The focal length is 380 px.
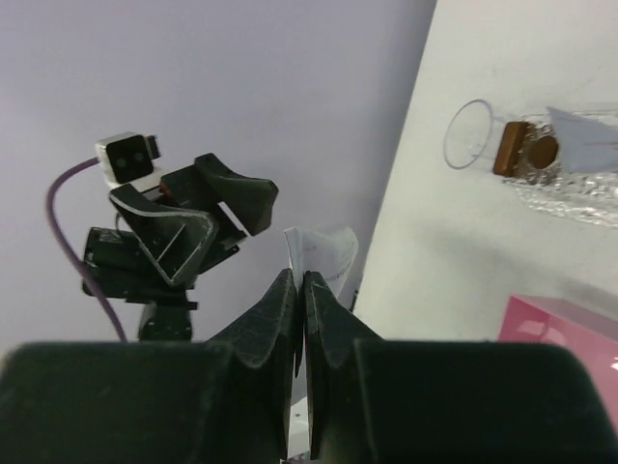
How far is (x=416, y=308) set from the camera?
0.637m

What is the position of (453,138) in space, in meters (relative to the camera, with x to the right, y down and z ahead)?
(0.235, -0.147, 0.607)

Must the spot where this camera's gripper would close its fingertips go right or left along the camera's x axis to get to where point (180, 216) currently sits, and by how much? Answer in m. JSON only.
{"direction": "left", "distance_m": 0.096}

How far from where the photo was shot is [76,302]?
69.4cm

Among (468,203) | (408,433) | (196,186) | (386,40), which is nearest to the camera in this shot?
(408,433)

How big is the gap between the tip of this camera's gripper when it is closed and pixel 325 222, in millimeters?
660

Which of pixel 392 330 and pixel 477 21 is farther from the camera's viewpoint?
pixel 392 330

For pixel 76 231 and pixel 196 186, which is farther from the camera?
pixel 76 231

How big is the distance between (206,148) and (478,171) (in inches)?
18.00

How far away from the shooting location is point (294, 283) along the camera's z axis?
0.128 m

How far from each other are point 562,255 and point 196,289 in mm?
615

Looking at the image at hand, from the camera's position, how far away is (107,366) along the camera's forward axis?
32 millimetres

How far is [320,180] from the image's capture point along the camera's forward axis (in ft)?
2.544

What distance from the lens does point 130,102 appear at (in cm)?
62.8

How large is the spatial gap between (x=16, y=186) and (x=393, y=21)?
0.727 m

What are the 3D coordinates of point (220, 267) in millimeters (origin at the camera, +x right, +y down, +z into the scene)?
(-173, 73, 761)

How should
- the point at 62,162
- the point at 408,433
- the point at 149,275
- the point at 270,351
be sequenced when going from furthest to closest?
the point at 62,162, the point at 149,275, the point at 270,351, the point at 408,433

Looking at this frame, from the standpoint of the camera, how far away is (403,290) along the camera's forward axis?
0.677 meters

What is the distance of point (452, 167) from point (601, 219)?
0.784ft

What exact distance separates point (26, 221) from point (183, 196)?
437 mm

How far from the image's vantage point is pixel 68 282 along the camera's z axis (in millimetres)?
680

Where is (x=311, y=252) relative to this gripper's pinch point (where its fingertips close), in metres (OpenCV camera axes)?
(0.005, -0.010, 0.002)

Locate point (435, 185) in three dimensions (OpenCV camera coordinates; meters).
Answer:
(0.214, -0.076, 0.630)

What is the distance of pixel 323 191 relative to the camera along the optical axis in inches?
30.90

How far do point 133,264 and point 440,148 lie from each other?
49.9 cm

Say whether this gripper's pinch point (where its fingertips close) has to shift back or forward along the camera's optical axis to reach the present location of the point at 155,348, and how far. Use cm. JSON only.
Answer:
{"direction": "back", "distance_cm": 11.6}
